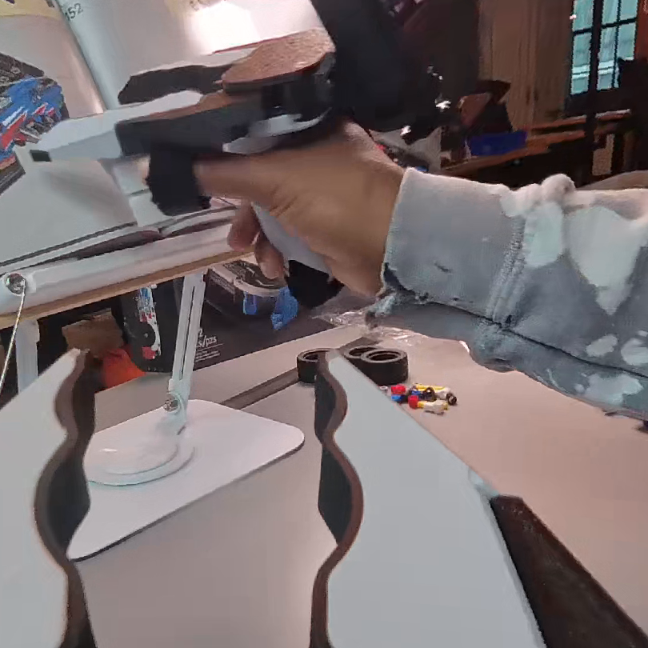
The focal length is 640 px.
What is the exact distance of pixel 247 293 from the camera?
71.7cm

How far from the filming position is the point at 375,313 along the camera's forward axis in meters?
0.322

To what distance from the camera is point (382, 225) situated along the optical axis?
310 millimetres

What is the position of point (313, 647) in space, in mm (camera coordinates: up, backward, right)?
(-40, -75, -2)

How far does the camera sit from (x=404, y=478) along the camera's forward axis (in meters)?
0.098

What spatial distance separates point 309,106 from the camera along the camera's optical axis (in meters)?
0.292

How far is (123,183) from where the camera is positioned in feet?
1.067

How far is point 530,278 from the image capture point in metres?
0.293

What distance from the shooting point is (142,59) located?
1.406ft

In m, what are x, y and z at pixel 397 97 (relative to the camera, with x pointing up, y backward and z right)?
(0.089, -0.291, 0.025)

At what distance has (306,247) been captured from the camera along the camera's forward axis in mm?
350
